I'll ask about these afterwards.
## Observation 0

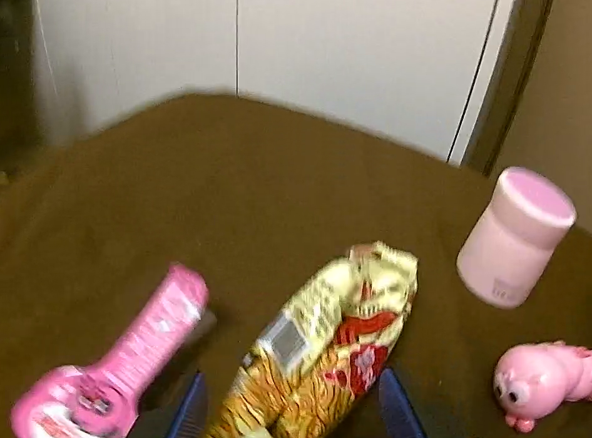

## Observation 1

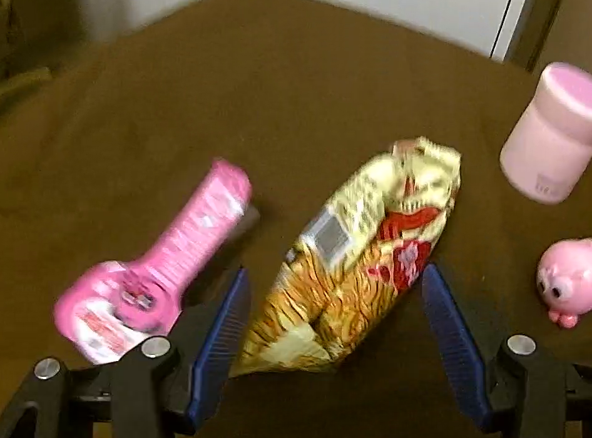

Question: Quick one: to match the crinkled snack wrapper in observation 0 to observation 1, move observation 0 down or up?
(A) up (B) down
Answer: A

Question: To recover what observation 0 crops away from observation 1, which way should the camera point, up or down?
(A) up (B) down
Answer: B

